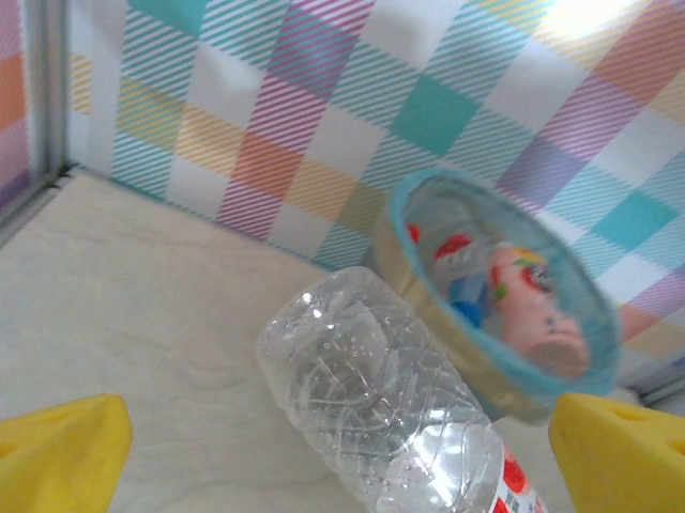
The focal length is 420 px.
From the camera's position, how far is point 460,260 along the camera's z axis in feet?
1.343

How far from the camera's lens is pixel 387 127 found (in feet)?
1.848

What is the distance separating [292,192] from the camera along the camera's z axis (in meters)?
0.648

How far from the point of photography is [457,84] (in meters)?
0.517

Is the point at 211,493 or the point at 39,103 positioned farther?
the point at 39,103

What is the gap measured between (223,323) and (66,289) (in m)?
0.189

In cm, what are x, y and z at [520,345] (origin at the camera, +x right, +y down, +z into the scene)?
(15.7, 7.5, 35.7)

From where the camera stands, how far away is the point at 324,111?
1.827 feet

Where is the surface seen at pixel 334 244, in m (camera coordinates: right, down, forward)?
(-0.003, -0.023, 0.708)

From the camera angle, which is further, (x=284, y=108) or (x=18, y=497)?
(x=284, y=108)

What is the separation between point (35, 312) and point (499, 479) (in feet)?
1.630

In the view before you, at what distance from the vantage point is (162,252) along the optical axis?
1.947 feet

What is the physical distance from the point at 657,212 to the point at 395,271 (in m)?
0.506

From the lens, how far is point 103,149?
0.628 metres

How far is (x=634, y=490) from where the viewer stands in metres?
0.069

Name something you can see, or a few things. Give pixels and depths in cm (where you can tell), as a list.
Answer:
- bottle (375, 407)
- metal frame post (42, 96): 55.2 cm
- blue-lined bin (468, 183): 48.9 cm

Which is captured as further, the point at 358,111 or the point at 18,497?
the point at 358,111

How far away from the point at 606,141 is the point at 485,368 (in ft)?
1.368
